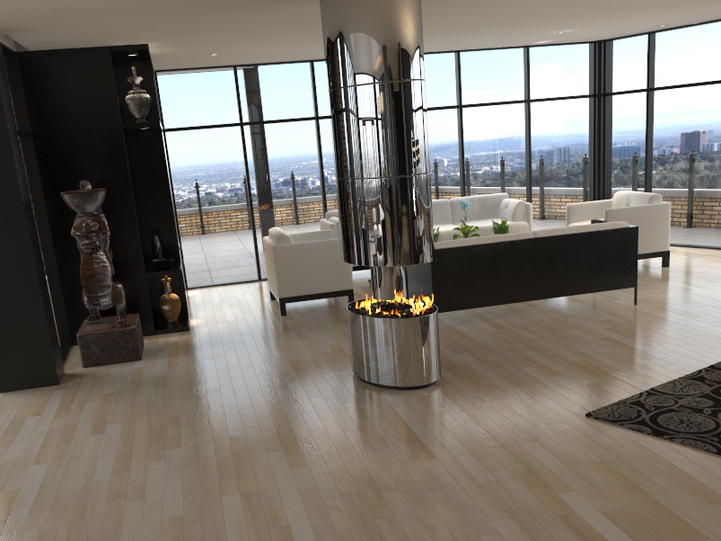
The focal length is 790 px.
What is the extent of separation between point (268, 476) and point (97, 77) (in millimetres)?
4800

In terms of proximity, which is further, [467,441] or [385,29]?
[385,29]

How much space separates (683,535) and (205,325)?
584 cm

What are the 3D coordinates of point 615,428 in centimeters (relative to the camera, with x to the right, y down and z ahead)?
(150, 92, 459)

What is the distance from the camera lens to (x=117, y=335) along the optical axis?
275 inches

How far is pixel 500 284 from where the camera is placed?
7286 mm

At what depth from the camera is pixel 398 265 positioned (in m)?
5.44

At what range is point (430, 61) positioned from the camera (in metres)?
11.0

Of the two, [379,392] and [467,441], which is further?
[379,392]

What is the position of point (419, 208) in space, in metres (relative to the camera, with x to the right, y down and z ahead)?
(0.40, -0.41, 5.41)

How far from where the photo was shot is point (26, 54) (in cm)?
745

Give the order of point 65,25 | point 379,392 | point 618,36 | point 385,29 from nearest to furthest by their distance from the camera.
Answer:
1. point 385,29
2. point 379,392
3. point 65,25
4. point 618,36

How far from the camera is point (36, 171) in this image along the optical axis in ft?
24.8

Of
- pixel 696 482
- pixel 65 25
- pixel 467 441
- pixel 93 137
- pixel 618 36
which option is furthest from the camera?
pixel 618 36

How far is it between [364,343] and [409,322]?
42 cm

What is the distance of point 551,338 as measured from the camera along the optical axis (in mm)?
6682

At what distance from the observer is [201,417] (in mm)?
5380

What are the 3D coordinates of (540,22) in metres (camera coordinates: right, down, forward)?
(1.86, -2.55, 8.64)

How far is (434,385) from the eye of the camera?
5.66 metres

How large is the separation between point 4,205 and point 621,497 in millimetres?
4976

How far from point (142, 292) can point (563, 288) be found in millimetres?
4101

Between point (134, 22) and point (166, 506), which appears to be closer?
point (166, 506)

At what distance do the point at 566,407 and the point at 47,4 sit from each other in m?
4.22
